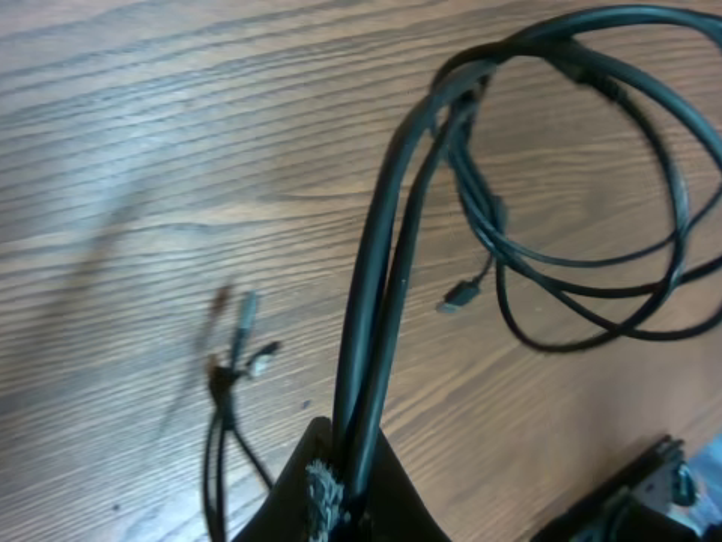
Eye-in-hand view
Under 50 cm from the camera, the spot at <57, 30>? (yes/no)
Yes
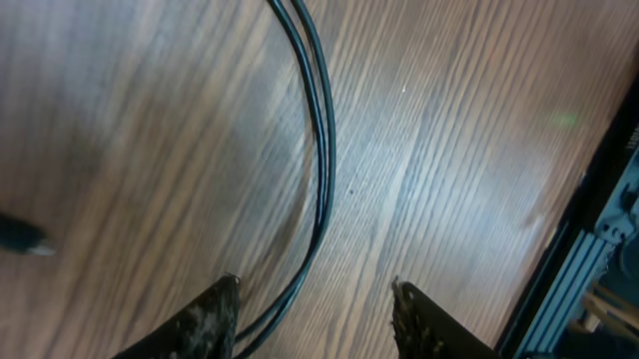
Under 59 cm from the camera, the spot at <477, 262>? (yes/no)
Yes
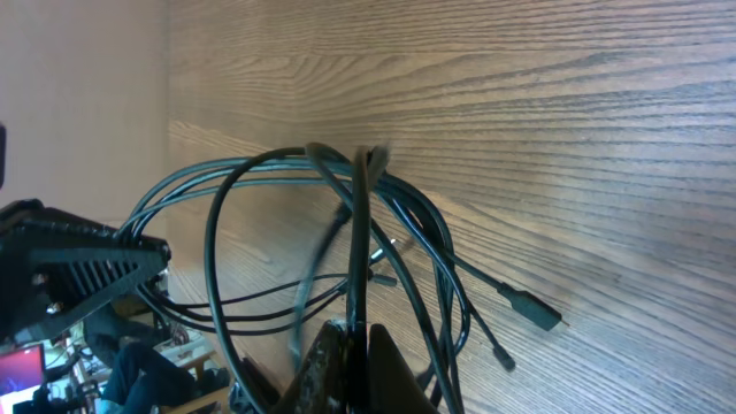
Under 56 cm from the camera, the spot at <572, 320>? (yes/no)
Yes
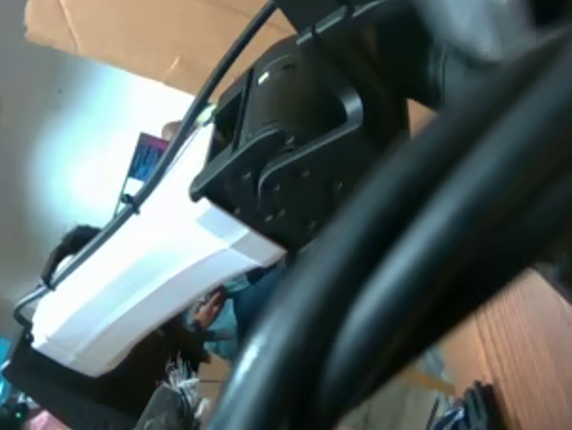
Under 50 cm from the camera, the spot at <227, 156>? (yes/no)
Yes
